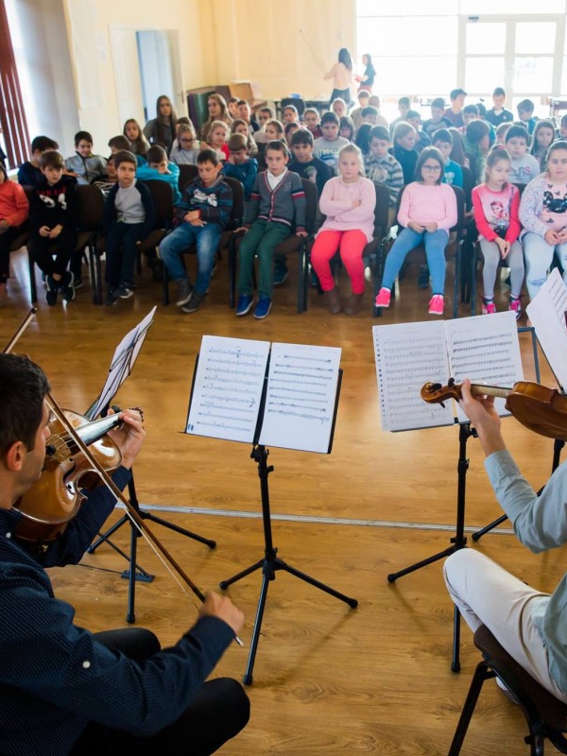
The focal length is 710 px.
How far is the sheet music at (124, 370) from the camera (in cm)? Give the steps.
Edges: (151, 308), (100, 417)
Physical size ≈ 34.3 cm
Size in the image = √((151 - 100)² + (417 - 308)²) = 120 px
Distance = focal length · physical size / size in the image = 710 · 34.3 / 120 = 202.9 cm
